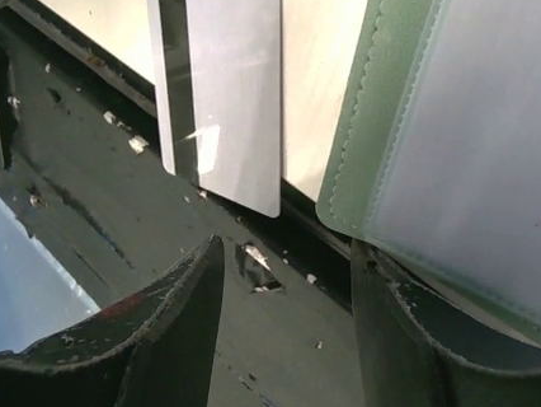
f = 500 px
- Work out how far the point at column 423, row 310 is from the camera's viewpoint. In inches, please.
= 3.6
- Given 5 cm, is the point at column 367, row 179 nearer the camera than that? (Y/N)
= N
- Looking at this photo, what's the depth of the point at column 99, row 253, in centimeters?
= 23.6
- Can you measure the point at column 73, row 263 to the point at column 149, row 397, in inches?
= 8.2
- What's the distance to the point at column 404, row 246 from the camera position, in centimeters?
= 10.6
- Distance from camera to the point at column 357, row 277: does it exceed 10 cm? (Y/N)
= Y
